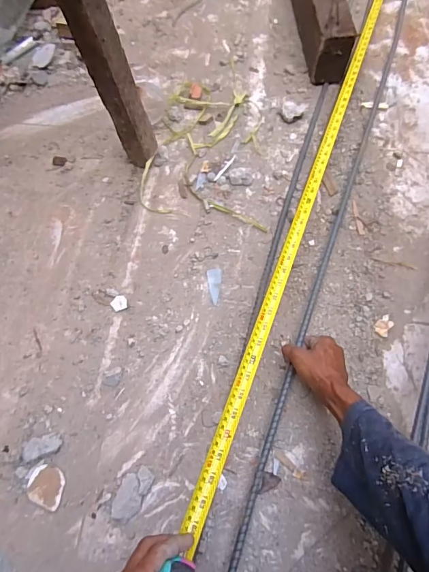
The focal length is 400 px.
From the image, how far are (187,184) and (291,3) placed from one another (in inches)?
27.70

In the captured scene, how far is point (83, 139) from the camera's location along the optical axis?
0.89 metres

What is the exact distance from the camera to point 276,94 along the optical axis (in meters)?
0.95

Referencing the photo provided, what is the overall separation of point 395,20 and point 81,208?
97.6 cm

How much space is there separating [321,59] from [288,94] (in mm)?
101

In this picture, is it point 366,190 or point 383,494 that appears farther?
point 366,190

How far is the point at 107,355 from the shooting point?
2.180 ft

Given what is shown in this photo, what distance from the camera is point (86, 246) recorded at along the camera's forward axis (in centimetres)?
75.8

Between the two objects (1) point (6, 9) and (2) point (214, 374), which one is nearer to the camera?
(2) point (214, 374)

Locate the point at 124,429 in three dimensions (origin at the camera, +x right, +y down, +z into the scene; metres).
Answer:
(-0.138, 0.222, 0.613)

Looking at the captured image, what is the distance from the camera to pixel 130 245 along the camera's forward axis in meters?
0.76

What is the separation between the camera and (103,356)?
26.12 inches

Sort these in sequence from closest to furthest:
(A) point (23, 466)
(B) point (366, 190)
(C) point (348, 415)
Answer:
(C) point (348, 415) < (A) point (23, 466) < (B) point (366, 190)

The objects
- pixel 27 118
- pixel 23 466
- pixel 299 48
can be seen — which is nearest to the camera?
pixel 23 466

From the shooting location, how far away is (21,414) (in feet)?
2.04

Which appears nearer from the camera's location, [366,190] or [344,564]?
[344,564]

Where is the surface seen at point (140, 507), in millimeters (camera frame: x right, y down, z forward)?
(-105, 314, 562)

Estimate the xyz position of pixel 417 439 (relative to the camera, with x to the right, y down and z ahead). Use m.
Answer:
(0.279, 0.211, 0.546)

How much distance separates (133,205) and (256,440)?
49.9cm

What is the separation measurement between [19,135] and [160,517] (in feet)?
2.73

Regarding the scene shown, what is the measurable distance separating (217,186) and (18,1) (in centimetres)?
79.9

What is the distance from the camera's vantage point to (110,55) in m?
0.63

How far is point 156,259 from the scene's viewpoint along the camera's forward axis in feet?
2.45
